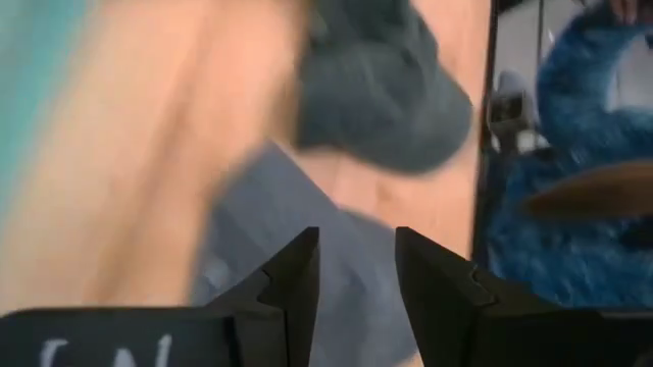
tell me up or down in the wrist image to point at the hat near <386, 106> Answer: up
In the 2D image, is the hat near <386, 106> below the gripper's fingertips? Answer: no
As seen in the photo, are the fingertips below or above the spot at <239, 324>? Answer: above
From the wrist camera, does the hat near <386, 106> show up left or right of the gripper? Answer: right
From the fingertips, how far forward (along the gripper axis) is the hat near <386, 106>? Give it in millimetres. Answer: 209
